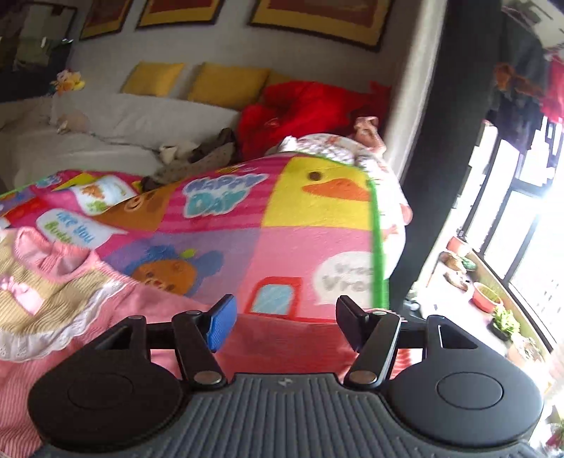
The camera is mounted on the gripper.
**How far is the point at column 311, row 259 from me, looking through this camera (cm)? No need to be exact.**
27

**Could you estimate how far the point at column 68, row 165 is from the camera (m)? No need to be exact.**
0.70

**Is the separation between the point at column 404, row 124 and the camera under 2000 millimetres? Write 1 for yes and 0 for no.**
1

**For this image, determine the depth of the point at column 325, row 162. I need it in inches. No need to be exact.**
17

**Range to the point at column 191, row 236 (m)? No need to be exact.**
0.36

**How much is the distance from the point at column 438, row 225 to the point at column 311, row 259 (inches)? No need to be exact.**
33

